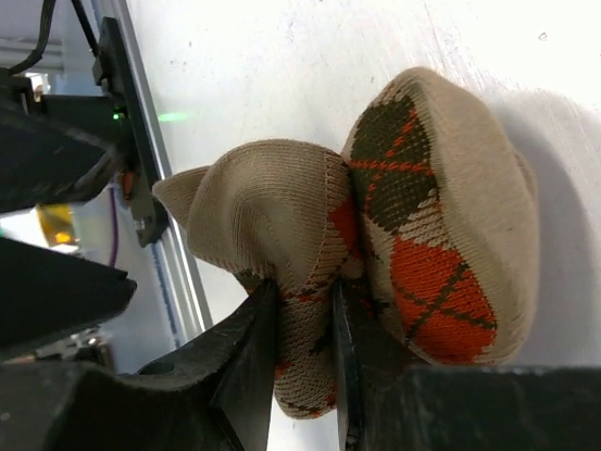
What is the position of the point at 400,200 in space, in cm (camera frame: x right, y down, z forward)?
(2.6, -0.6, 10.9)

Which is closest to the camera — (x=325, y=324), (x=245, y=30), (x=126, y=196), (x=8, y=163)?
(x=8, y=163)

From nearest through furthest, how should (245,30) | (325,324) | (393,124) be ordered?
1. (393,124)
2. (325,324)
3. (245,30)

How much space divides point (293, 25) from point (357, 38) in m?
0.041

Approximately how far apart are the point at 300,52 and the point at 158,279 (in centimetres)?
27.6

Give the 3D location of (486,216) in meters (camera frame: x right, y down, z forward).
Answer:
(0.035, -0.002, 0.078)

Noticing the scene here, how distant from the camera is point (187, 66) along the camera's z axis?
0.906ft

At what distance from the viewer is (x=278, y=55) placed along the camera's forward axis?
18.9 centimetres

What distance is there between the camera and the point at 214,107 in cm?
25.1

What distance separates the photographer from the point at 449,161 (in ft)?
0.263

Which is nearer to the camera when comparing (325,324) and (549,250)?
(549,250)

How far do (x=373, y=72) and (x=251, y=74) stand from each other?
8.6cm

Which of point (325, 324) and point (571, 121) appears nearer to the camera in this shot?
point (571, 121)

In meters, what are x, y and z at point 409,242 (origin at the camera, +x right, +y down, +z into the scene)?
(0.028, 0.004, 0.109)

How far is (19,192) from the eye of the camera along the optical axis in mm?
86

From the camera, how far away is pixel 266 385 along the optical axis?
119 mm

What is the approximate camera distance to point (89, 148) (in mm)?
93

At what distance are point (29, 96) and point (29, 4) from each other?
369 mm

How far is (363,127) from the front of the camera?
0.387 ft

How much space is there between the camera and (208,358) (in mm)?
81

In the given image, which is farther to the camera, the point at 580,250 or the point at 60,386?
the point at 580,250

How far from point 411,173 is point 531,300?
1.59 inches

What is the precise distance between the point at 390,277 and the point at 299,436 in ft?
0.475
